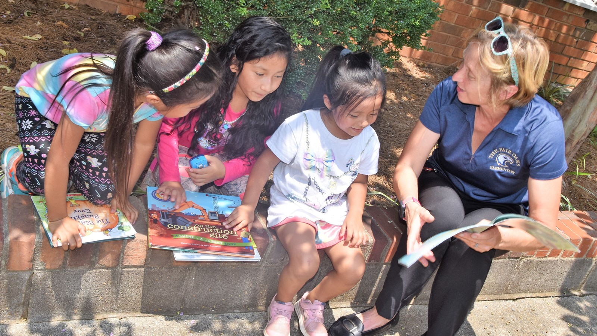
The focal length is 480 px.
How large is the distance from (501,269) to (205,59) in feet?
7.35

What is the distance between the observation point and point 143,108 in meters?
2.29

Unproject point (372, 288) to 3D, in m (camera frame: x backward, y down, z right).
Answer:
(-2.83, 0.70, 0.43)

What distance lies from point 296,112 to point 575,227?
6.73 feet

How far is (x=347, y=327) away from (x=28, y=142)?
1.80 metres

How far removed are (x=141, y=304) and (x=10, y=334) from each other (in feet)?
1.83

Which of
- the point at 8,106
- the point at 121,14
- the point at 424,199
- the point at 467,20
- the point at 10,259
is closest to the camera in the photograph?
the point at 10,259

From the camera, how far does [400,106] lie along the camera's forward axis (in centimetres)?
435

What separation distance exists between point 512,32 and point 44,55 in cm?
314

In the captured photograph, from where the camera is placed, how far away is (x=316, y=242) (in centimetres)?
246

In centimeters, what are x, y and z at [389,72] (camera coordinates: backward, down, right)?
(-482, -96, 91)

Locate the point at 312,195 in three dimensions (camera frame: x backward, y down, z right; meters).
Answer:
(-2.52, 0.14, 0.07)

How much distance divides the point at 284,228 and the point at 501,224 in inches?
40.2

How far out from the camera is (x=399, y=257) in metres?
2.48

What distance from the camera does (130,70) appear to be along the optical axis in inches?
80.3

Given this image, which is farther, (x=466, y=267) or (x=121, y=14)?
(x=121, y=14)

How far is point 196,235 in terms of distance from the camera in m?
2.29

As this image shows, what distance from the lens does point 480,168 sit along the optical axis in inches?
99.1

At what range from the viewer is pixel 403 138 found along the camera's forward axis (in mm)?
3980

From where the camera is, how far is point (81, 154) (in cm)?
242

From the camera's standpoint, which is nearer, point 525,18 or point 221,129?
point 221,129

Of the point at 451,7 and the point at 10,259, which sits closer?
the point at 10,259

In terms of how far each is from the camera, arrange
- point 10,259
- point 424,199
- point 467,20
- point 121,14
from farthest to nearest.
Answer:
point 467,20 > point 121,14 > point 424,199 > point 10,259
